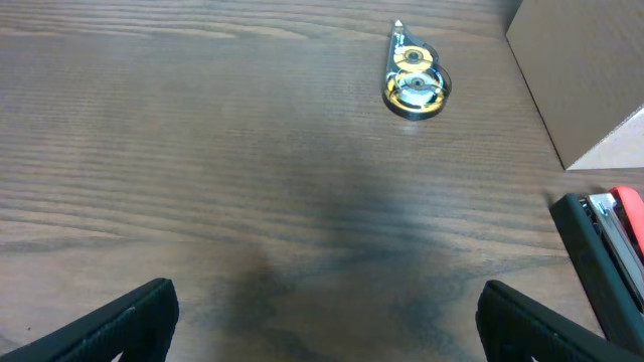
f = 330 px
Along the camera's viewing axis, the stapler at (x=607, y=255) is 0.164 metres out.
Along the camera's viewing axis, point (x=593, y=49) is 0.176 metres out.
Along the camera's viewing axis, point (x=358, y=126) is 0.228 metres out.
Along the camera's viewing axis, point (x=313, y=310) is 0.170 metres out.
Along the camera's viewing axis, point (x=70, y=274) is 0.181 metres out.
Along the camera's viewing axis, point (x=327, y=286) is 0.176 metres out.
